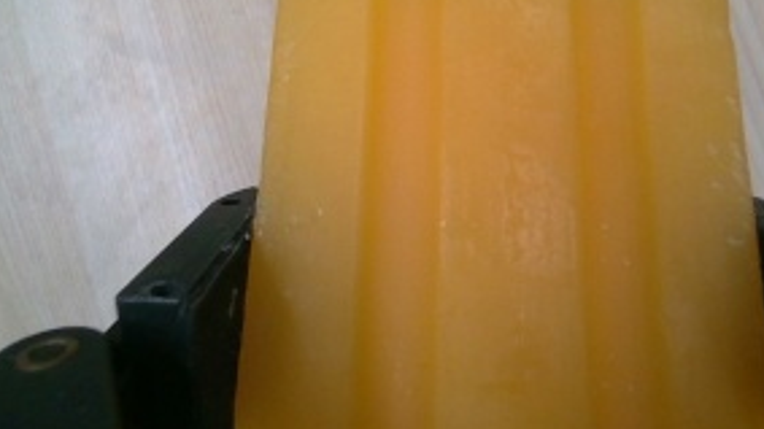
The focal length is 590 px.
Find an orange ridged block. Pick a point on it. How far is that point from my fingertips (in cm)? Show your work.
Where the fingertips would meet: at (480, 209), depth ≈ 11.2 cm
Orange ridged block: at (498, 230), depth ≈ 7.4 cm
Forward = object depth - fingertip depth = 7.4 - 11.2 = -3.8 cm
Right of the fingertips ≈ -0.1 cm
Down from the fingertips ≈ 0.1 cm
Total distance = √(forward² + right² + down²) = √((-3.8)² + (-0.1)² + 0.1²) = 3.8 cm
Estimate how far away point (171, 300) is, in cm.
6.2
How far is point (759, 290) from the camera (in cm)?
7.6
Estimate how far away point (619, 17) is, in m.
0.083
